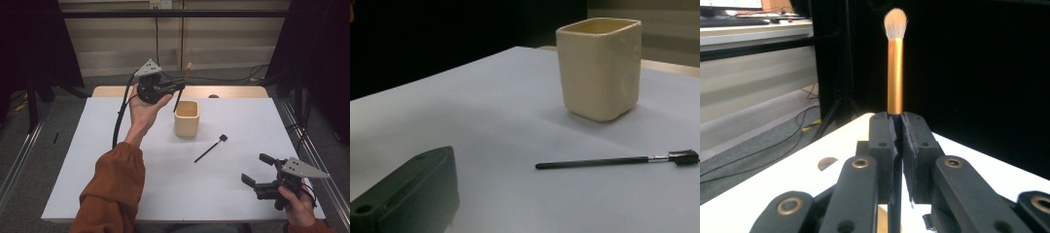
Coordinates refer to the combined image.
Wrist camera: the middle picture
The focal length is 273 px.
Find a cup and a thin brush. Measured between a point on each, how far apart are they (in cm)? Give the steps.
Cup: pixel (600, 68), depth: about 29.8 cm
Thin brush: pixel (616, 160), depth: about 27.4 cm
Offset across the image: about 10.0 cm
Depth offset = 29.8 - 27.4 = 2.4 cm
Total distance = sqrt(offset across the image^2 + depth offset^2) = sqrt(10.0^2 + 2.4^2) = 10.3 cm
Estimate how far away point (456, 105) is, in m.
0.44
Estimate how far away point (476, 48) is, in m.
0.99
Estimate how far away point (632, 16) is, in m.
1.52
